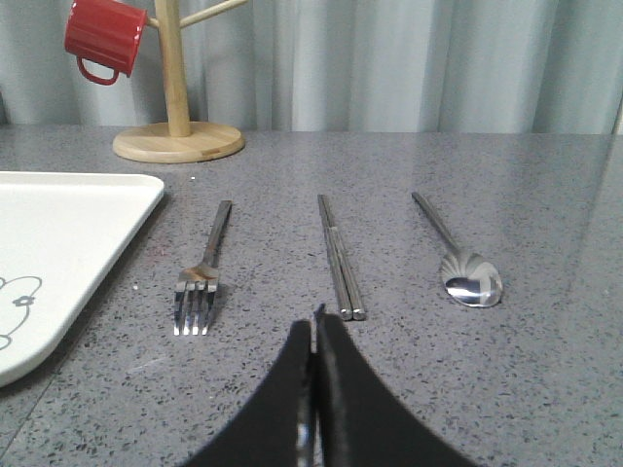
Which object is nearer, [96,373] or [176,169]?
[96,373]

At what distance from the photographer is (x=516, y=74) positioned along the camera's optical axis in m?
0.618

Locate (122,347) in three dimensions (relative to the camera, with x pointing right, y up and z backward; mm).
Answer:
(-95, -64, -247)

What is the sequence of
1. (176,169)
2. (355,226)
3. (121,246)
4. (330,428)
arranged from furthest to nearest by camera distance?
(176,169) > (355,226) > (121,246) > (330,428)

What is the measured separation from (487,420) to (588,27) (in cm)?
57.7

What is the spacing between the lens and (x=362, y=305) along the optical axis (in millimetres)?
280

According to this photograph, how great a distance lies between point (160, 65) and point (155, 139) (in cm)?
14.1

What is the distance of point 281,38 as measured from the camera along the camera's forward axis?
604 millimetres

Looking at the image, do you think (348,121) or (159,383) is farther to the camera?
(348,121)

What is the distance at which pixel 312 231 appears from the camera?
376 millimetres

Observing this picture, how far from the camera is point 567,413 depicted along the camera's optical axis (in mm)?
214

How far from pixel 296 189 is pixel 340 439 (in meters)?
0.392

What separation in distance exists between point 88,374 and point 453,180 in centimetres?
37.5

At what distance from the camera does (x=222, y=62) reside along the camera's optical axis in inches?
24.02

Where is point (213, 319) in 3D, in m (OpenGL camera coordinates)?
(-0.053, -0.055, -0.271)

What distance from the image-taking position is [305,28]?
583mm

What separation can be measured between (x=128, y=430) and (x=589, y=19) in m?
0.668

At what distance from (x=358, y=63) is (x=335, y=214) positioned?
295mm

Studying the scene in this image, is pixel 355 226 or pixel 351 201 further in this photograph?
pixel 351 201

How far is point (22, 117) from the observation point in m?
0.656

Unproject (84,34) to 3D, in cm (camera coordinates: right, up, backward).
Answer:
(-21.9, 18.4, -47.3)

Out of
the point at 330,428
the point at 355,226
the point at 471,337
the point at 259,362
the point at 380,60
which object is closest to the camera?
the point at 330,428

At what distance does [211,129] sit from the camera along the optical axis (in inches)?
23.32
